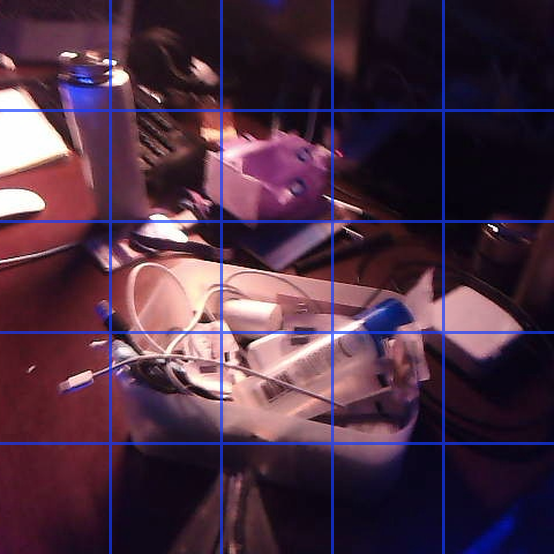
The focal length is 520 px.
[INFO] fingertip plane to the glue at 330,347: 246 mm
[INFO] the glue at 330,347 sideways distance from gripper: 38 mm to the right
